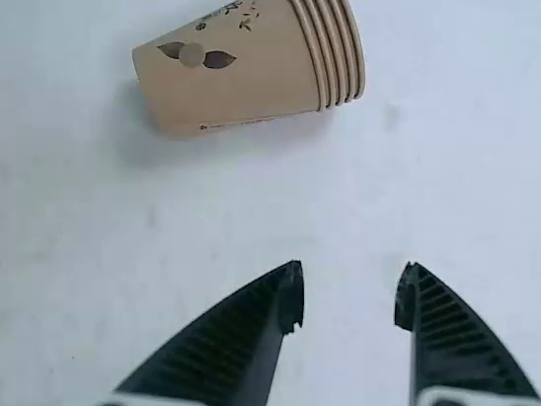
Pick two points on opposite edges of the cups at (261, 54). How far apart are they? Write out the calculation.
Actual span ≈ 10.8 cm
Opposite edges: (142, 91), (356, 26)
Apparent span = √((356 − 142)² + (91 − 26)²) = 224 px
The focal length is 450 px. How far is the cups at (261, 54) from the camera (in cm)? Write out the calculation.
Distance = focal length × actual span / apparent span = 450 × 10.8 / 224 = 21.7 cm
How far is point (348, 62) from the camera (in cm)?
22.3
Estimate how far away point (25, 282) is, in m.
0.25
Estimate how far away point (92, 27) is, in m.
0.27
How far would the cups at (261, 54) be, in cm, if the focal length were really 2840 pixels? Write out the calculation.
Distance = focal length × actual span / apparent span = 2840 × 10.8 / 224 = 136.9 cm
